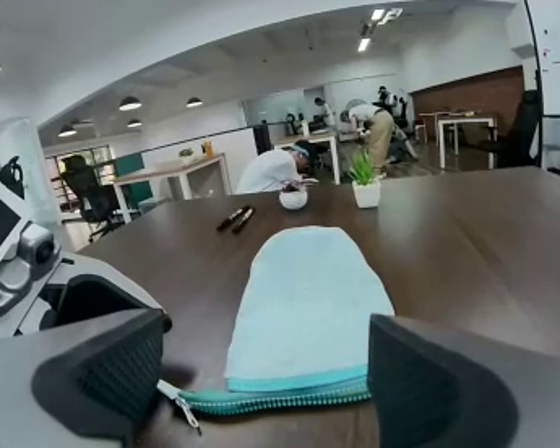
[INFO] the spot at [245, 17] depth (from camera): 2.17 m
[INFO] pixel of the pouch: [299, 307]
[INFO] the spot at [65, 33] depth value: 2.37 m
